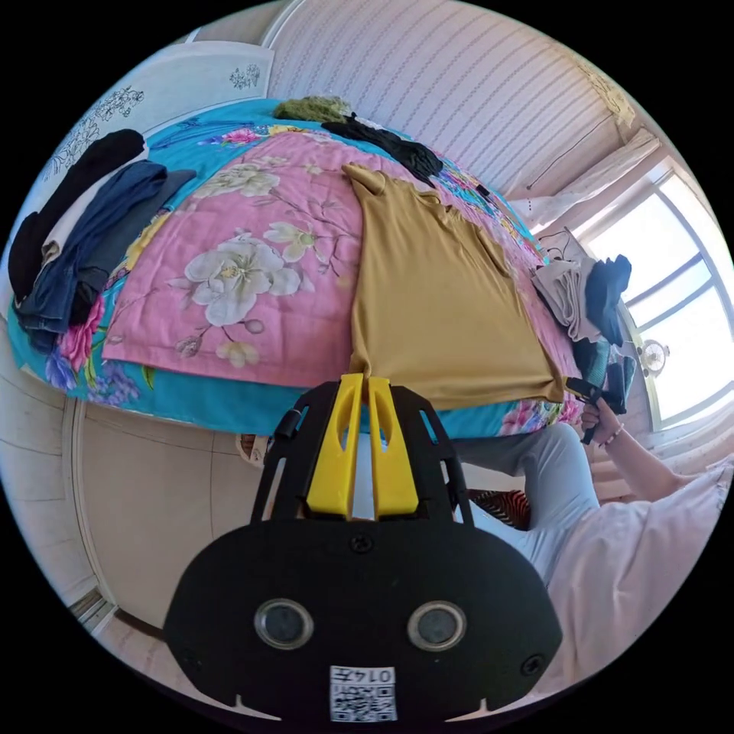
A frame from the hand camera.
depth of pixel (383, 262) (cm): 31
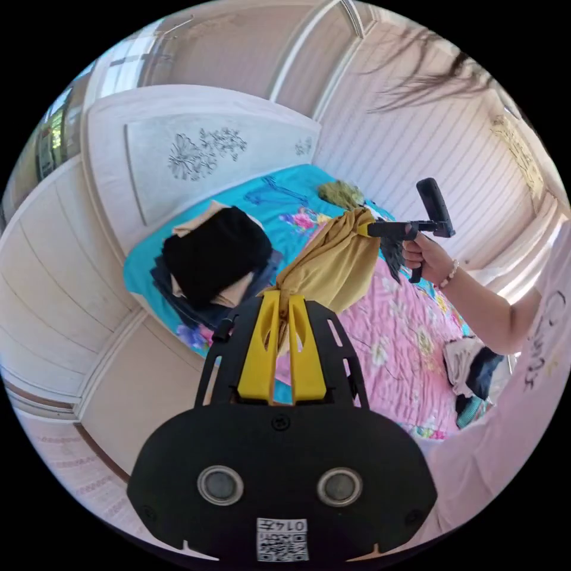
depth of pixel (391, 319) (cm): 72
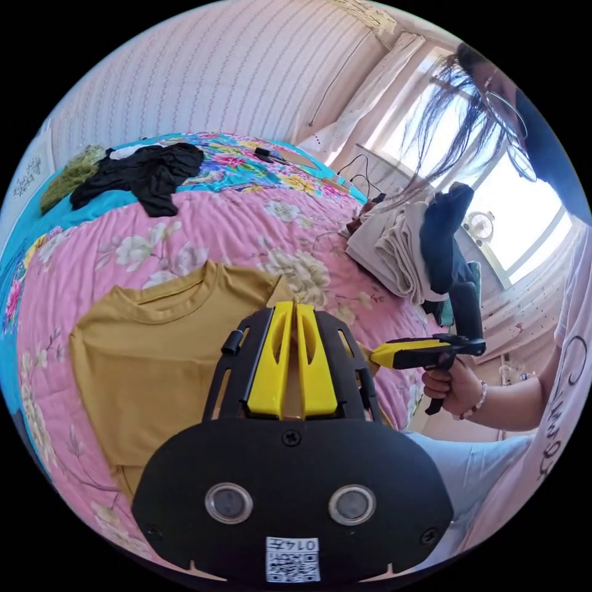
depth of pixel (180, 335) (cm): 25
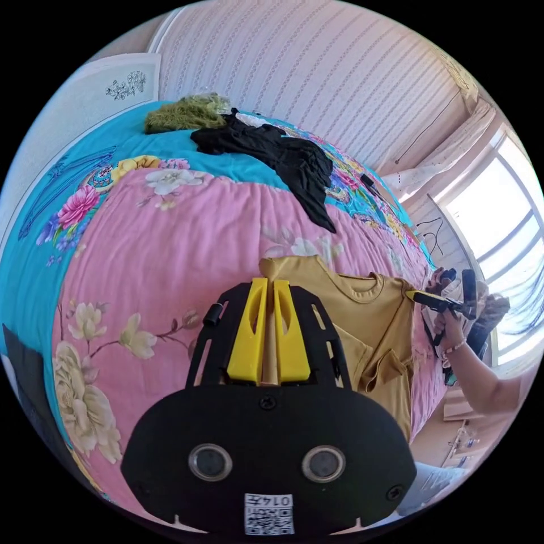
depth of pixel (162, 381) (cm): 15
